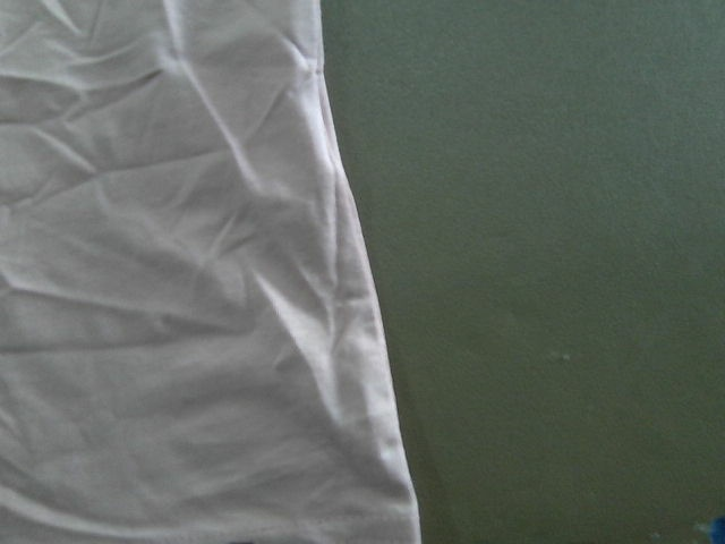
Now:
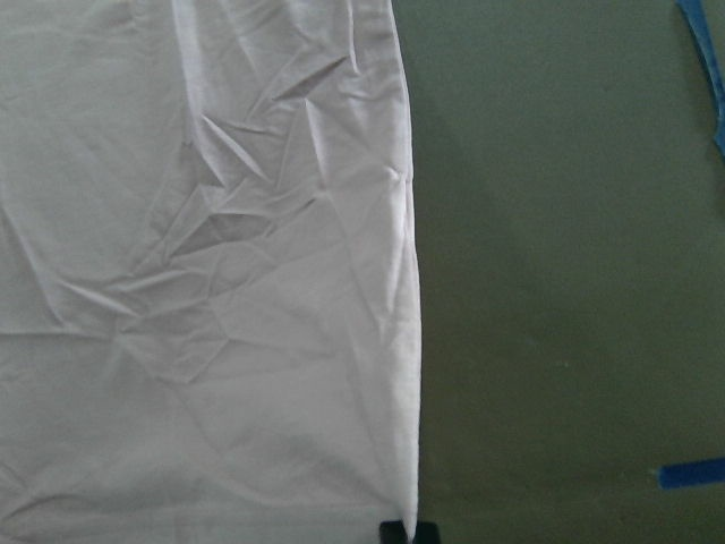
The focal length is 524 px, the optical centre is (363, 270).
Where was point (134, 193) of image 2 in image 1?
out of view
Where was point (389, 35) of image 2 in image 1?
out of view
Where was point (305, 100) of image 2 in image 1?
out of view
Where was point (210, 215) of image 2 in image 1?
out of view
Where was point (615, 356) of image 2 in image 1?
[642, 334]
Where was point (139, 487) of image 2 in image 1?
out of view
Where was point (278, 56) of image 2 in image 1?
out of view
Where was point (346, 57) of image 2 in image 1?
out of view
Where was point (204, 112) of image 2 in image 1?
out of view
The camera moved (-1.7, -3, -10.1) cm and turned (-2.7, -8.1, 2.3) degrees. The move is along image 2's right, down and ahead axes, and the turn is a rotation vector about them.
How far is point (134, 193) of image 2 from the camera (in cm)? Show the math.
Same point in image 1: out of view, so can't triangulate
Depth by eye ~ 27.3 cm
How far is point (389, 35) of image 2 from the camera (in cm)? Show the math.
Same point in image 1: out of view, so can't triangulate
Depth by eye ~ 25.6 cm
